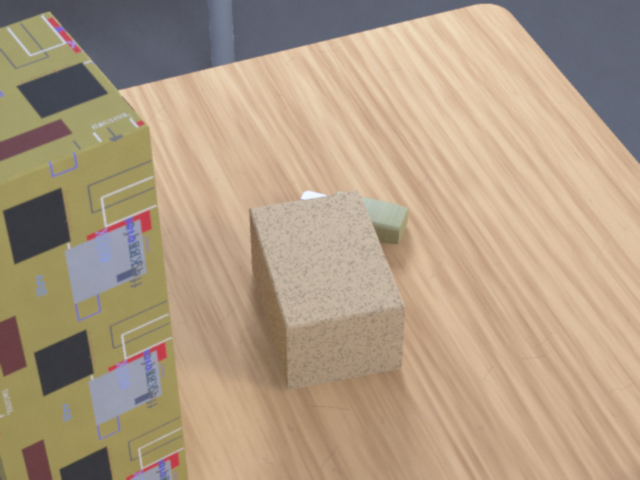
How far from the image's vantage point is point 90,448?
1.655ft

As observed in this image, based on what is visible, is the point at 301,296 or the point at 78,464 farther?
the point at 301,296

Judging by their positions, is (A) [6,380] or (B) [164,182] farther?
(B) [164,182]

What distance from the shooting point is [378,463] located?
0.572 metres

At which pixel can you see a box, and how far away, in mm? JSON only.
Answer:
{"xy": [326, 289], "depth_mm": 586}

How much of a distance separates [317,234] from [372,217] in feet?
0.185

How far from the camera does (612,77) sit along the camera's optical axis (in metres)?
1.808

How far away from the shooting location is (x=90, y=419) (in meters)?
0.494

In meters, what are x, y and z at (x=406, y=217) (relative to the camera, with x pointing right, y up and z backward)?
(0.041, 0.011, -0.666)

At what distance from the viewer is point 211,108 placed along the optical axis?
2.415ft

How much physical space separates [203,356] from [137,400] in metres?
0.112

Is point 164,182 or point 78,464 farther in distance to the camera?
point 164,182

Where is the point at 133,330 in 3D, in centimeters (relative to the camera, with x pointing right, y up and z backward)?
(-6.4, -3.1, -47.8)

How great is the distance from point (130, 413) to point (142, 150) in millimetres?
119

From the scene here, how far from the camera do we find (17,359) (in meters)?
0.454

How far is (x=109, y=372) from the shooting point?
0.484 m

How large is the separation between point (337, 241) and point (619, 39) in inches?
53.06

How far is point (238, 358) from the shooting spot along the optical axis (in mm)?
612
